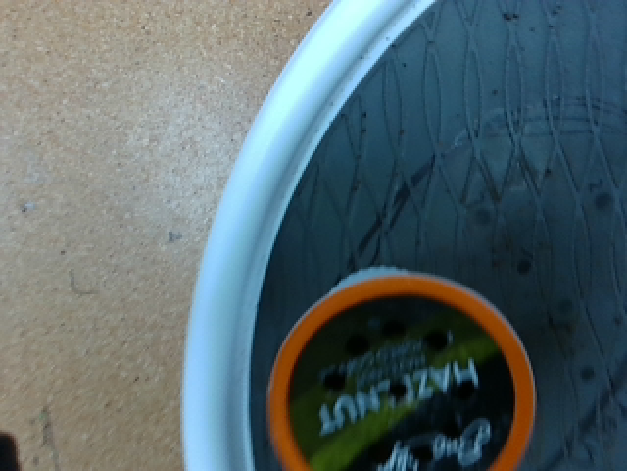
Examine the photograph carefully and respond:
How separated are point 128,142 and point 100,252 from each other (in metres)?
0.064

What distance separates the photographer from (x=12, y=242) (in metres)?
0.342

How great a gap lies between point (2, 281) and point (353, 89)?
0.919 ft

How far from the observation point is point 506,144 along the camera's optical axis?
0.502 ft

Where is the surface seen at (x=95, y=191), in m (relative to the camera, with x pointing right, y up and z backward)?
(-0.128, 0.024, -0.337)

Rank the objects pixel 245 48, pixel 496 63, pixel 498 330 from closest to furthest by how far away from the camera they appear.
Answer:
pixel 498 330 < pixel 496 63 < pixel 245 48

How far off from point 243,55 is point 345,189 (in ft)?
0.638

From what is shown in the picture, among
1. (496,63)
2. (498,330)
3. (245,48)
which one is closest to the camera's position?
(498,330)

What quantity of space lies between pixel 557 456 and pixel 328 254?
8.3 centimetres

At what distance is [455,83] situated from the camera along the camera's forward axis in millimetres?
151

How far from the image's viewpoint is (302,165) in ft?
0.503

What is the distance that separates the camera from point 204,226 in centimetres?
33.8

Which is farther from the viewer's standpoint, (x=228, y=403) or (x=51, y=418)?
(x=51, y=418)

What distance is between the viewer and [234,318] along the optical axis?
154mm

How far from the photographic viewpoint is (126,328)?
0.346 meters

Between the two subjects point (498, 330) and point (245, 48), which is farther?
point (245, 48)

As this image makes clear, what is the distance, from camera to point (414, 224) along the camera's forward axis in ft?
0.512

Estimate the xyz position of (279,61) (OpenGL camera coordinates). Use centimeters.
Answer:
(-2.4, 9.3, -32.3)

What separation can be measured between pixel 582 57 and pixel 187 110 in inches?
8.98

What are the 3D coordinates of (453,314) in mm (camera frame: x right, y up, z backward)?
(25, -15, -115)

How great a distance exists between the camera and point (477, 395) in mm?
118

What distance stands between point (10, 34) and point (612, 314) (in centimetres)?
32.3
